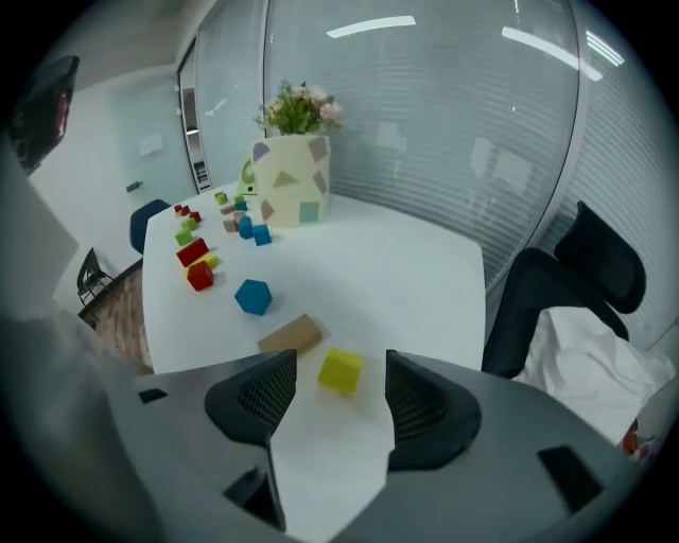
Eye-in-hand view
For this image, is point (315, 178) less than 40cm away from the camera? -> Yes.
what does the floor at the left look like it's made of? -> It looks like wood or wood-effect planks.
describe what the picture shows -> A gripper reaches over a white table with scattered colored blocks and a patterned vase of flowers, in an office-like room with glass partitions and chairs.
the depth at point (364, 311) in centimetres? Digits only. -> 19.4
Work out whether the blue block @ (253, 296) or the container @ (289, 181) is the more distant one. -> container
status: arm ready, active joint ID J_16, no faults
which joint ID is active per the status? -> J_16
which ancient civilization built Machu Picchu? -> The Inca built Machu Picchu in the 15th century.
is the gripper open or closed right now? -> Open
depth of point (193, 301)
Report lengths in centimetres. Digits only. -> 18.6
